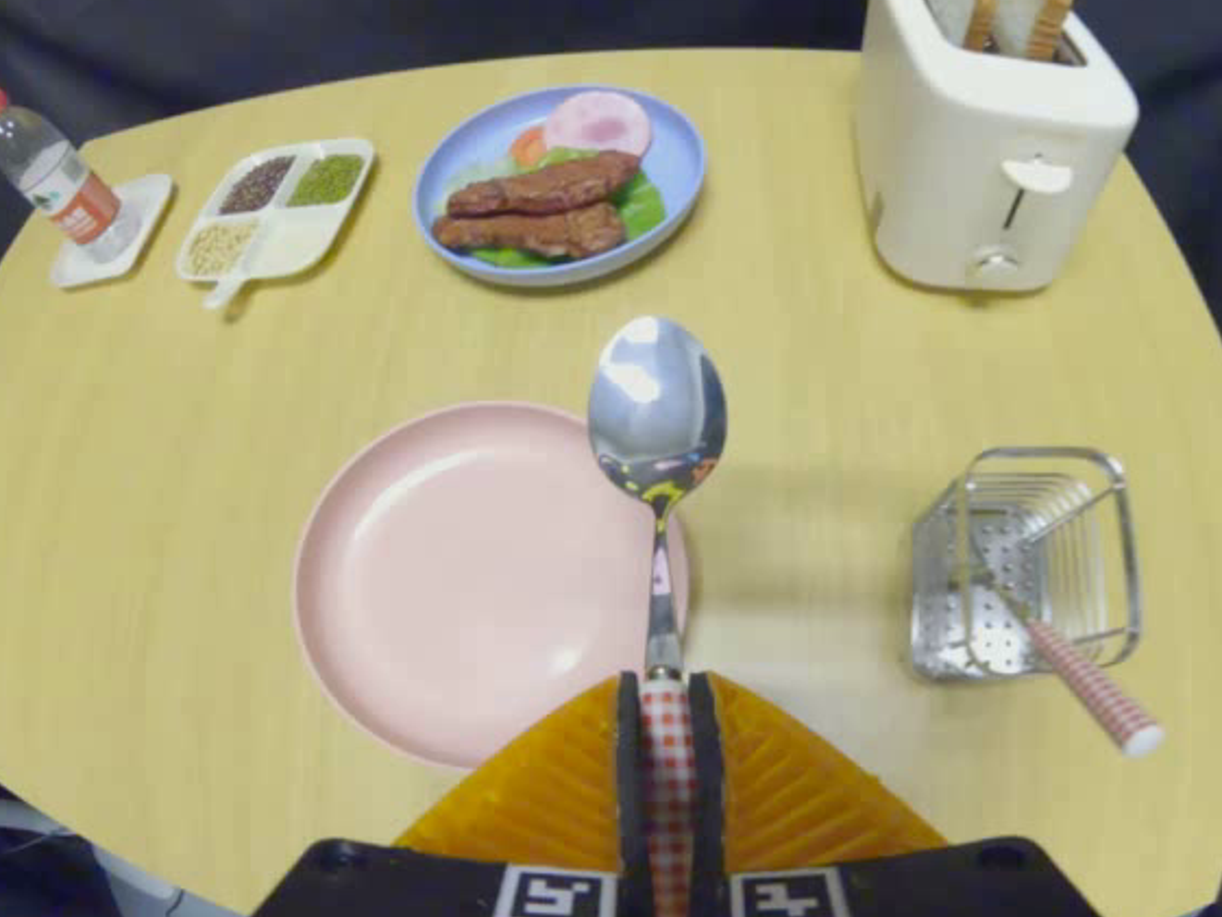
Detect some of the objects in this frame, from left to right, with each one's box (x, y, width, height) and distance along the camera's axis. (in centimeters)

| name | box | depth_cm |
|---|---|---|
| white divided dish | [176, 139, 199, 146] | 45.1 |
| pink plate | [294, 403, 357, 364] | 33.2 |
| blue plate | [414, 83, 292, 205] | 48.2 |
| brown grilled meat | [433, 203, 194, 56] | 41.6 |
| brown grilled meat | [447, 150, 193, 68] | 43.1 |
| metal wire basket | [908, 447, 231, 235] | 33.7 |

